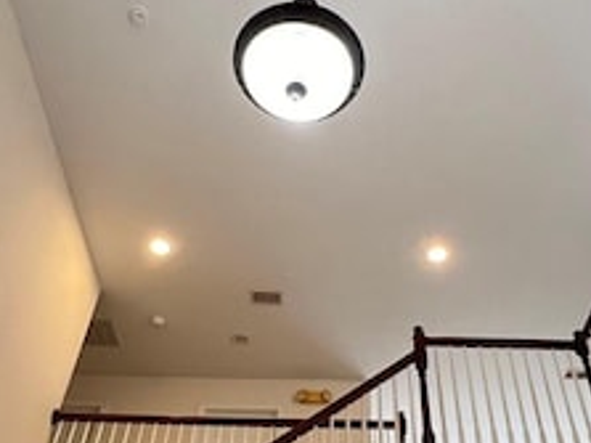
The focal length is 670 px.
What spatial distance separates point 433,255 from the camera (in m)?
5.33

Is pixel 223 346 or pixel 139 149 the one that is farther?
pixel 223 346

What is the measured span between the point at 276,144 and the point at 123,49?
3.63 feet

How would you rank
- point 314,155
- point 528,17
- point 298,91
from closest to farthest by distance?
point 298,91, point 528,17, point 314,155

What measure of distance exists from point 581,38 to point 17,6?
127 inches

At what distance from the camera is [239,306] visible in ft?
19.6

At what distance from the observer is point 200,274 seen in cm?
565

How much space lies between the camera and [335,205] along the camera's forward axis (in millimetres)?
4982

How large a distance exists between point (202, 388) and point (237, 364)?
0.47m

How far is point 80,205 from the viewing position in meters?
5.06

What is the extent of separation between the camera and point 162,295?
5.88 meters

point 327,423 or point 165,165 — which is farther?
point 165,165

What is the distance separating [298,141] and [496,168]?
1413mm

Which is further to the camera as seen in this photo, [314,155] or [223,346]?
[223,346]

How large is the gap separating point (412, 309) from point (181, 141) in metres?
2.55

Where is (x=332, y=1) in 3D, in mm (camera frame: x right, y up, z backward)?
(229, 1203, -3763)

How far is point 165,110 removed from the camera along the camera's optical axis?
4.40 metres

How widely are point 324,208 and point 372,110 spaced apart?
38.7 inches

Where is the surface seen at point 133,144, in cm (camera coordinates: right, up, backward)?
(-105, 50, -463)

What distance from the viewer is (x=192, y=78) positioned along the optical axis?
166 inches

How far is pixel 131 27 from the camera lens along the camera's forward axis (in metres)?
3.99

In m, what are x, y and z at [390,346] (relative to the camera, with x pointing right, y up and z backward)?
(0.95, -1.21, -6.34)

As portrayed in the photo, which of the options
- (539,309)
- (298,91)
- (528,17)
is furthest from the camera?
(539,309)
